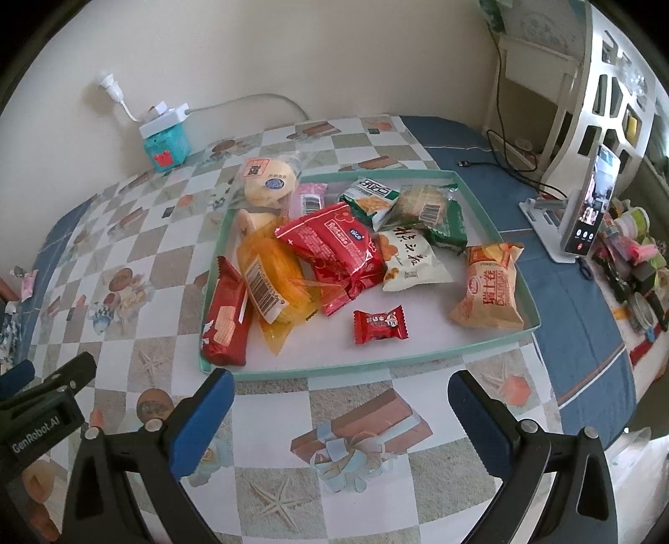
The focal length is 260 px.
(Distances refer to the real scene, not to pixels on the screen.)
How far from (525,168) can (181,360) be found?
63.7 cm

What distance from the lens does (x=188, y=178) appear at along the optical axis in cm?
37.4

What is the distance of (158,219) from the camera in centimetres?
31.9

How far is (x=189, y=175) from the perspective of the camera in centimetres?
38.0

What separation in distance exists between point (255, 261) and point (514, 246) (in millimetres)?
237

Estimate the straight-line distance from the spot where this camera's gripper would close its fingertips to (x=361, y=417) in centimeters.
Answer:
7.5

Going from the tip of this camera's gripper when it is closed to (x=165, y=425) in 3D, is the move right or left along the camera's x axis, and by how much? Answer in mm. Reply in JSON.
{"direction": "left", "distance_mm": 57}

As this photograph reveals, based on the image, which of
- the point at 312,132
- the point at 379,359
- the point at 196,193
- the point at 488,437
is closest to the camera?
the point at 488,437

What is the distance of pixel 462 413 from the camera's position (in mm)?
86

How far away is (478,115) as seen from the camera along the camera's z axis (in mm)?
467

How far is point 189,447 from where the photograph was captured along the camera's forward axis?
6.2 centimetres

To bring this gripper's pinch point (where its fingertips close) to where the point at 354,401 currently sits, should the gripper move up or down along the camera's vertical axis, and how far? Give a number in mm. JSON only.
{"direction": "down", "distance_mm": 45}

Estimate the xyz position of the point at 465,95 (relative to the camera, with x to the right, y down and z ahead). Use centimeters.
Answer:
(30.6, -48.3, 42.3)

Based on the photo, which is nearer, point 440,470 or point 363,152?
point 440,470

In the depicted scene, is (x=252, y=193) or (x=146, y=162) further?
(x=146, y=162)

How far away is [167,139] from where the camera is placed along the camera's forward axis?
1.160ft

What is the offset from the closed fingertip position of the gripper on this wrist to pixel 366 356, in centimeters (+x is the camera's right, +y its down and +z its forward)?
(2.1, 1.3, 7.4)

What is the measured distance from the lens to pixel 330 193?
30.9 centimetres

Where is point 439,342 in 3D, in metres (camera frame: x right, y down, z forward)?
(0.085, 0.040, 0.205)

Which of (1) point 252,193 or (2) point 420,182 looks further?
(2) point 420,182

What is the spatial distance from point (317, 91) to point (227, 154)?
229 mm

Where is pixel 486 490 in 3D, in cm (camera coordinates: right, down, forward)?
(11.5, 15.2, 13.1)

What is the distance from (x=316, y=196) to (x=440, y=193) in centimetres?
13.0

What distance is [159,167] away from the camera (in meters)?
0.40

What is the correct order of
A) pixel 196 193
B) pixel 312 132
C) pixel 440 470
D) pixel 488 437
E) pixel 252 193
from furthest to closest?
pixel 312 132 → pixel 196 193 → pixel 252 193 → pixel 440 470 → pixel 488 437

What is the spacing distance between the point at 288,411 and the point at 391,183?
0.29 metres

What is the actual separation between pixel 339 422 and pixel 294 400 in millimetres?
39
